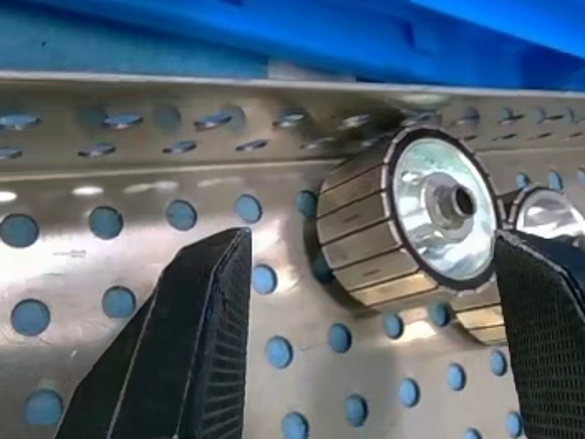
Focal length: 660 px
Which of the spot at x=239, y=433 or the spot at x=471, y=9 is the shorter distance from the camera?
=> the spot at x=239, y=433
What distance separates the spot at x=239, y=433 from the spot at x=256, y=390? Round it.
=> ~4 cm
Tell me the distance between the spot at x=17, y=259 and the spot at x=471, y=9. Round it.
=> ~9 cm
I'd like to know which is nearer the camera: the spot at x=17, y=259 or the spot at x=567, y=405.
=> the spot at x=567, y=405
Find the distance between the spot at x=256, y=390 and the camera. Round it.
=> ~12 cm
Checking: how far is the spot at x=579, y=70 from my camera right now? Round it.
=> ~15 cm
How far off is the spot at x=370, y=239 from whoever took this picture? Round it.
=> ~12 cm
